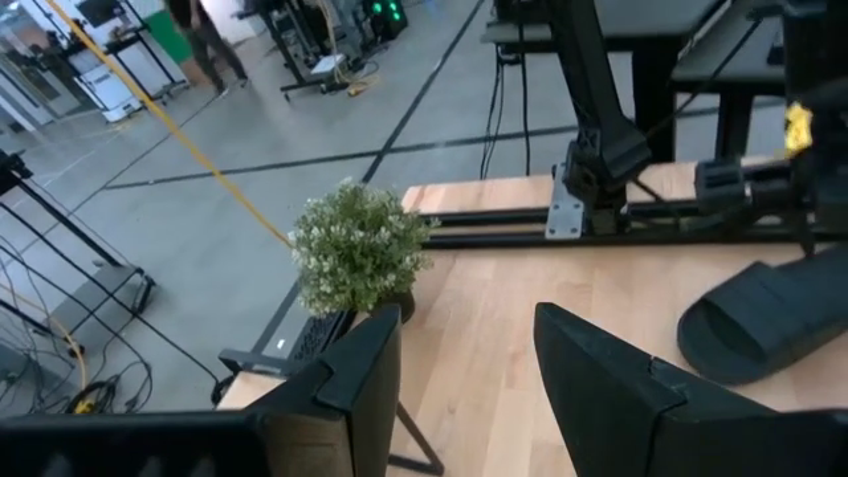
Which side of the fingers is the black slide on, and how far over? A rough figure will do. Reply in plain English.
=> Approximately 32 cm right.
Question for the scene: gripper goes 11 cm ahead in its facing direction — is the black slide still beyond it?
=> yes
